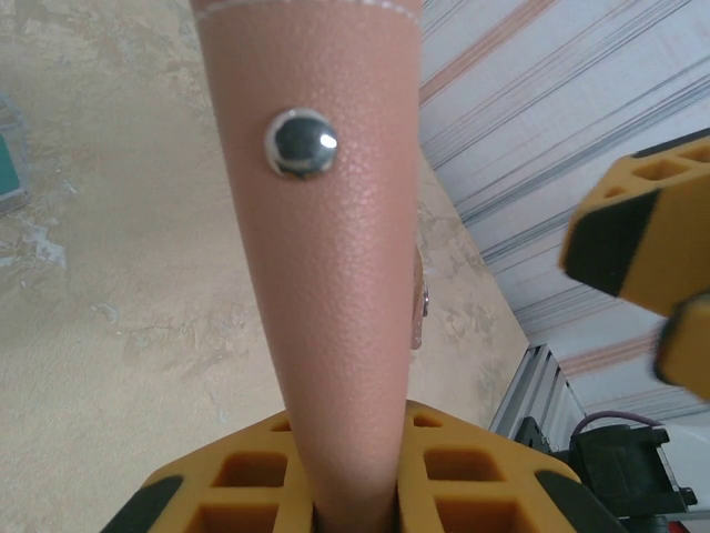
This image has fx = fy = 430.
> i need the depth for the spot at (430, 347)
I'd say 461 mm.
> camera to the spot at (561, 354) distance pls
It's about 724 mm away.
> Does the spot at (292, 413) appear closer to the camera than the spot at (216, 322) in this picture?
Yes
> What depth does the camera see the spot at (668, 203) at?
100 mm, roughly.
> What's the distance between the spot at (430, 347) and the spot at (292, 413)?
About 425 mm apart.
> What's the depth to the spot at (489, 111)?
Close to 698 mm.
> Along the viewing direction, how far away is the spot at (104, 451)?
207 mm or so.
